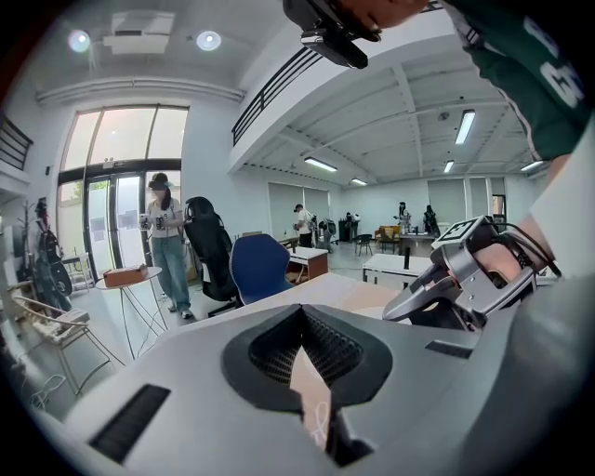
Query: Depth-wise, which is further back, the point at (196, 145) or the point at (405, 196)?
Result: Looks like the point at (405, 196).
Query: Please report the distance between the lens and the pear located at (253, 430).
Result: I'd need a view that shows the pear, and this one doesn't.
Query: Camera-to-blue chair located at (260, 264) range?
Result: Estimated at 3.1 feet.
